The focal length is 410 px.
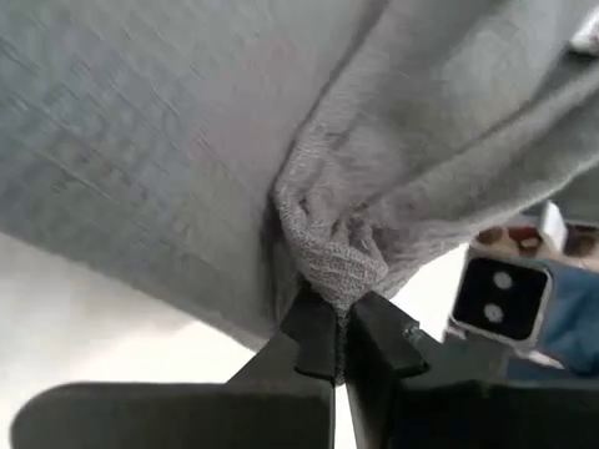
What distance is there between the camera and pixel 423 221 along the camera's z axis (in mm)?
111

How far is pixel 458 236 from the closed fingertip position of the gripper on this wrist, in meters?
0.040

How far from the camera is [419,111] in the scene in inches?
4.68

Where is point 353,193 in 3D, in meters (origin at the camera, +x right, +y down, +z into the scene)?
(0.015, -0.008, 0.109)

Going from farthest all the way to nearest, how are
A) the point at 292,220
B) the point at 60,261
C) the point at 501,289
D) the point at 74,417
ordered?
1. the point at 501,289
2. the point at 292,220
3. the point at 60,261
4. the point at 74,417

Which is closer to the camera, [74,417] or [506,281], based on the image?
[74,417]

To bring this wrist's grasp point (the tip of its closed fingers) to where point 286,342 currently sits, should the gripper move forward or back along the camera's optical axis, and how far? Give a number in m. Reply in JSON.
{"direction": "back", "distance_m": 0.042}

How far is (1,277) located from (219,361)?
0.055m

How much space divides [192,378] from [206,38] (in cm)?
7.9

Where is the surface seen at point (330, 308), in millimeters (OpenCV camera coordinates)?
(6, 17, 82)

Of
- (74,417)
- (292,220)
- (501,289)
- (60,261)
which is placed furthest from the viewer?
(501,289)

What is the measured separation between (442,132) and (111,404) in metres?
0.111

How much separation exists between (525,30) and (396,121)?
53mm

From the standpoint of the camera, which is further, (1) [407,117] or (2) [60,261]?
(1) [407,117]

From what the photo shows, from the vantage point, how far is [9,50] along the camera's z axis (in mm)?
60

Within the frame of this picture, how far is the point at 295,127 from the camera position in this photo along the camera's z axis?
0.104 metres

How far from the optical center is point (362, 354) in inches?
2.93

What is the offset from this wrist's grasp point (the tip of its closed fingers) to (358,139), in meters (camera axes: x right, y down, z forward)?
(0.008, -0.044, 0.004)

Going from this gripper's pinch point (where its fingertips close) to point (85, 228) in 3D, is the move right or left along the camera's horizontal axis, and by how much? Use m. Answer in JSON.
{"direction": "left", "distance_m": 0.048}

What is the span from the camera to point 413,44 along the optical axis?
0.121m

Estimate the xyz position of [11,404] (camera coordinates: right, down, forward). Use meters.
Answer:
(-0.051, 0.032, 0.070)

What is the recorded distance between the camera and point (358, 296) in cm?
8.9

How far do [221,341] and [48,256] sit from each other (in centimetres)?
4.9

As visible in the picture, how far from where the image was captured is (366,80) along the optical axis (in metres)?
0.115

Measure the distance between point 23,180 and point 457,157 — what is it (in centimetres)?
10.5

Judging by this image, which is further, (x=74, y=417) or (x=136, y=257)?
(x=136, y=257)

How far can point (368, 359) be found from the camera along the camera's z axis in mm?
70
